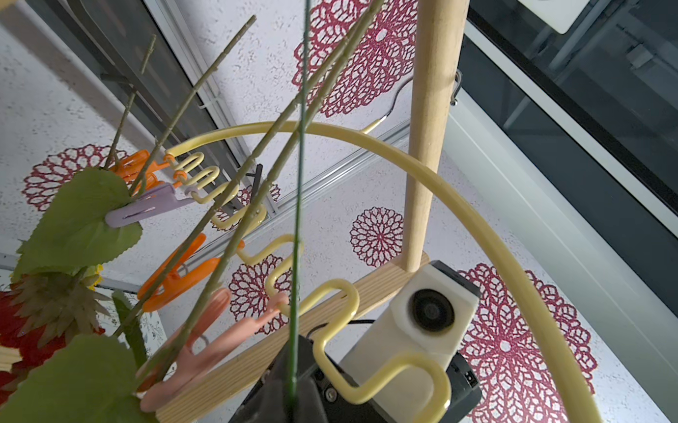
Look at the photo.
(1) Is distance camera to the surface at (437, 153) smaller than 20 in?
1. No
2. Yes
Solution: 2
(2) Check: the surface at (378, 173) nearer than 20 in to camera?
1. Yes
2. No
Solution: 2
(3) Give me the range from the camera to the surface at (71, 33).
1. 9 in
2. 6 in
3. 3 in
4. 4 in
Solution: 1
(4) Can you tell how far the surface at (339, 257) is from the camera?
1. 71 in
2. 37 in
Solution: 2
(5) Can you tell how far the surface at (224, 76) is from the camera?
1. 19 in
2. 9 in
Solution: 1
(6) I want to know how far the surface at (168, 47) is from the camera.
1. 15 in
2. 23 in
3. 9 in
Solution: 1
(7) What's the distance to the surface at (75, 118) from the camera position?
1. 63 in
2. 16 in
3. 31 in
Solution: 2
